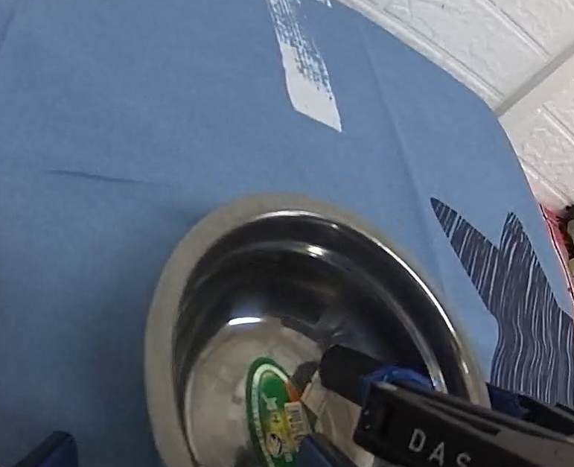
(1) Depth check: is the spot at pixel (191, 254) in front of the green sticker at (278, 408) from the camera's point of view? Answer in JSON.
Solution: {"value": true}
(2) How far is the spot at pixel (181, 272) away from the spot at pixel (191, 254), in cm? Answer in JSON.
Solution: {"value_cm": 0.8}
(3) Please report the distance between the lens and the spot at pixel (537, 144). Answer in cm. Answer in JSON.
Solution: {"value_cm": 65.6}
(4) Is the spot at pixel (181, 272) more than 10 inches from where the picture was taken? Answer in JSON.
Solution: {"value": false}
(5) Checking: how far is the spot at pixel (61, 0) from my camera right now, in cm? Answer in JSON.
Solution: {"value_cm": 26.8}
